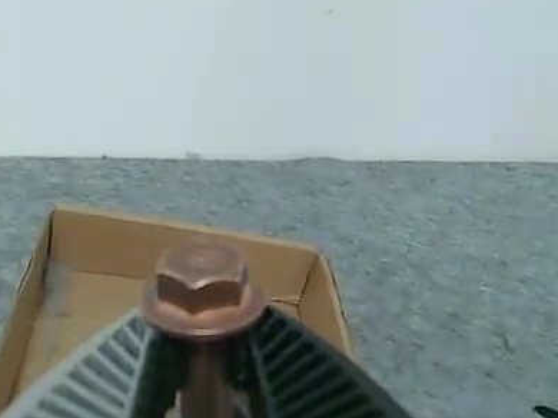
Could you work out the distance between the spot at pixel (427, 308) and the copper bolt located at (205, 291)? (Unit: centimetres)
38.6

Quick one: depth of the spot at pixel (514, 341)? (Unit: centimetres)
46.2

Need depth of the copper bolt located at (205, 291) from the camera. (Unit: centimetres)
10.8

